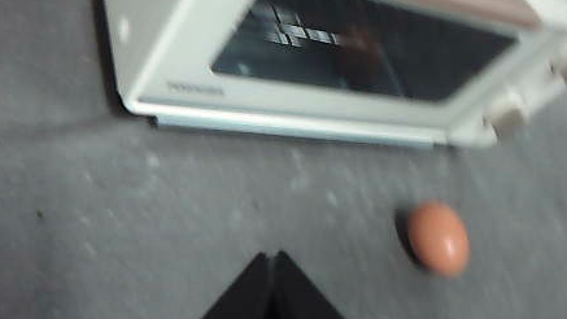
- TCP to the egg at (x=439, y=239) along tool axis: 29 cm
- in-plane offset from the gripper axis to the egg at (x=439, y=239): 13 cm right and 17 cm down
